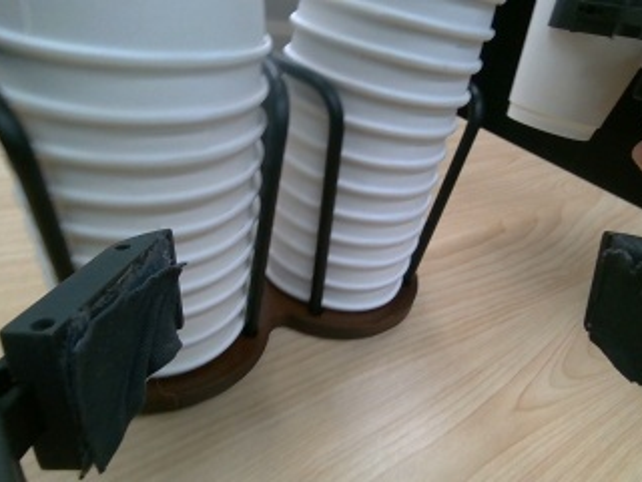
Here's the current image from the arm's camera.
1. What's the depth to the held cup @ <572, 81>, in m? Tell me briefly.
Close to 0.259 meters.
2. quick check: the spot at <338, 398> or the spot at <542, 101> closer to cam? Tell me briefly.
The closer one is the spot at <338, 398>.
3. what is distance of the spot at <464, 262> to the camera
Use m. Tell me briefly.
Around 0.314 meters.
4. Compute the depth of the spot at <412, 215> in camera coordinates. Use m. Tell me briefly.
0.211 meters, roughly.
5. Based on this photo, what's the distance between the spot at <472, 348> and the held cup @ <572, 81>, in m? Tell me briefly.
~0.173 meters
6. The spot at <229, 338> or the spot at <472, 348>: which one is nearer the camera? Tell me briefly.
Should be the spot at <229, 338>.
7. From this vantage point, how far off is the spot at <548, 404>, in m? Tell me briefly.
That's 0.217 meters.
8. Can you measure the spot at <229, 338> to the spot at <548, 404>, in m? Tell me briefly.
roughly 0.163 meters
